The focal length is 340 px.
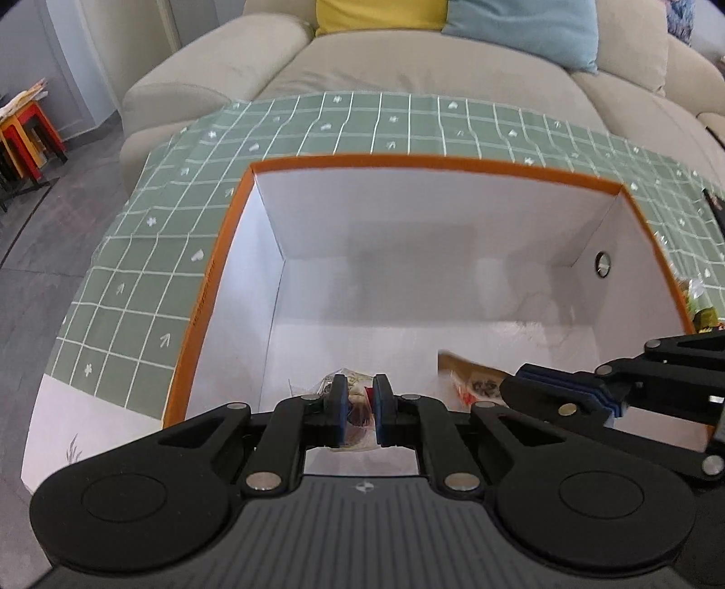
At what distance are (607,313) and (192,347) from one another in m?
0.304

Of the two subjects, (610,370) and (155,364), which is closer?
(610,370)

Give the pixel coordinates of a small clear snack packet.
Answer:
[358, 406]

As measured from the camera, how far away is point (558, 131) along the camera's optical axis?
440mm

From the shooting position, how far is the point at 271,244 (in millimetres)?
271

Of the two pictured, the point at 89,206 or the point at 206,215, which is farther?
the point at 89,206

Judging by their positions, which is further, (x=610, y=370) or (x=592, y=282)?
(x=592, y=282)

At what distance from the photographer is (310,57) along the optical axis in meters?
0.611

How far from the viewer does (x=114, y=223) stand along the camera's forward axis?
36.3cm

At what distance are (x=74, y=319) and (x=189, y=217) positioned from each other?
19.1cm

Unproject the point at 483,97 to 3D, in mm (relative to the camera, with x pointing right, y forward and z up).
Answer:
(207, 483, 356)

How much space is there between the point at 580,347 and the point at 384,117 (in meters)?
0.403

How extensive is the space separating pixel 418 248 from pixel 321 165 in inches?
4.54

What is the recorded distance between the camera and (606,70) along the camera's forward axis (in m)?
0.625

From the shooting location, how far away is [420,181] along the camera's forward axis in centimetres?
22.5

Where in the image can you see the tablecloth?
[150,254]

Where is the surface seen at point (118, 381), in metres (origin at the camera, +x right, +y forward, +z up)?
(-0.232, 0.251, -0.074)

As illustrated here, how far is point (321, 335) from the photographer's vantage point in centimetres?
27.1

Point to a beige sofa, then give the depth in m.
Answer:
[453, 64], 0.551 m

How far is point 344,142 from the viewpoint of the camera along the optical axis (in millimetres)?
412

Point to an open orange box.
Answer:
(435, 164)
